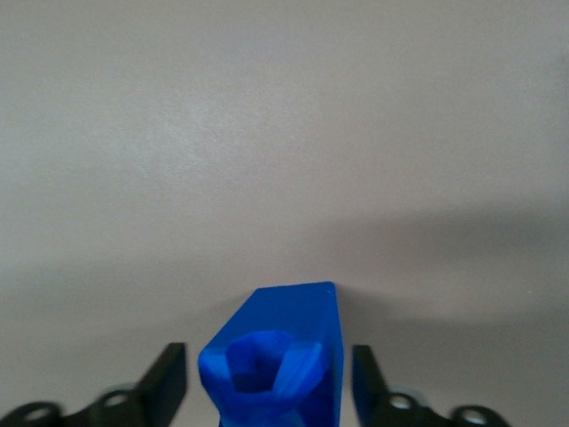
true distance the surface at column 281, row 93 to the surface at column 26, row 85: 15.2 centimeters
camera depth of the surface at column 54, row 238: 23.2 centimeters
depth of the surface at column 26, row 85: 22.7 centimeters
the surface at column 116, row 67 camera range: 21.6 centimeters
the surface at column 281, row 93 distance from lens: 20.1 centimeters
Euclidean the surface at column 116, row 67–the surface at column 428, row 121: 17.3 centimeters
